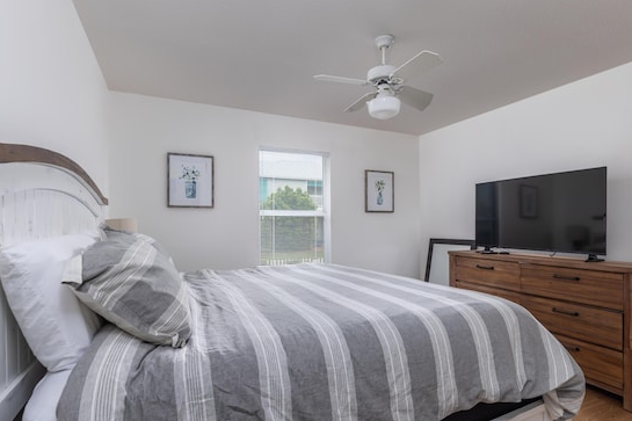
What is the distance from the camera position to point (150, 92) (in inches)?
129

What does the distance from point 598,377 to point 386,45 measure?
2686mm

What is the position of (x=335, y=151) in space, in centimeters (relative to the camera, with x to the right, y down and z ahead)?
(24, -72, 425)

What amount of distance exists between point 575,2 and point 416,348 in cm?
209

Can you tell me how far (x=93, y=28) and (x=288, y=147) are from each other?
82.9 inches

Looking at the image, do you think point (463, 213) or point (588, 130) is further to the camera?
point (463, 213)

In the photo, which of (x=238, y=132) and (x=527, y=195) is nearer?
(x=527, y=195)

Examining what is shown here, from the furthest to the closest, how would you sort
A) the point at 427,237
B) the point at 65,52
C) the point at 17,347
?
the point at 427,237 > the point at 65,52 > the point at 17,347

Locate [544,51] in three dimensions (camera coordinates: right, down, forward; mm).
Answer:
(1634, -1132, 2496)

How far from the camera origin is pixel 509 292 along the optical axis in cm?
298

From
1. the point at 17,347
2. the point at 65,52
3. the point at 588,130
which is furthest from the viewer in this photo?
the point at 588,130

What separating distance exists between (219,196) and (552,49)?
3072mm

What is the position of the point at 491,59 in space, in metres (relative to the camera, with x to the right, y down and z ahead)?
(1.32, -1.13, 2.63)

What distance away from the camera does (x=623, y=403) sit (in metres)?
2.20

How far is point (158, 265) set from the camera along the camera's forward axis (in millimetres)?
1212

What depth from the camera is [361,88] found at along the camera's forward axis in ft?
10.2

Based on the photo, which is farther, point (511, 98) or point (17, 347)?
point (511, 98)

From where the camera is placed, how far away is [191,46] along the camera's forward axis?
97.1 inches

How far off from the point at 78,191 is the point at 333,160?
285 cm

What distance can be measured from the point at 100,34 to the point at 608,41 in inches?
132

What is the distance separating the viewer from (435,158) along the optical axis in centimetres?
454

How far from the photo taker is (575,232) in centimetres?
268

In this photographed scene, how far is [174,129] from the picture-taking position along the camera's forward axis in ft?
11.4
